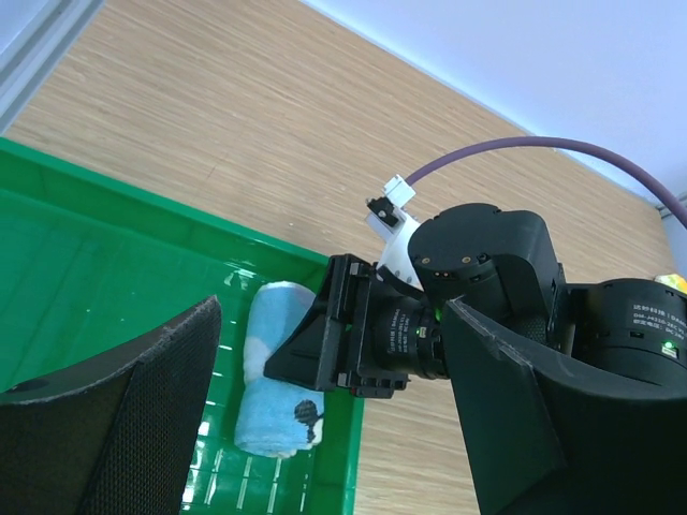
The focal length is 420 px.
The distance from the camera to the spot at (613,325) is 217 mm.
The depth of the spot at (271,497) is 361 mm.
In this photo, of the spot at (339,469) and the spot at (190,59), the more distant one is the spot at (190,59).
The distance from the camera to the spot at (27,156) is 344 mm.
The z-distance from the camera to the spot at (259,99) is 537 mm.
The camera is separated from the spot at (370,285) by 301 mm.
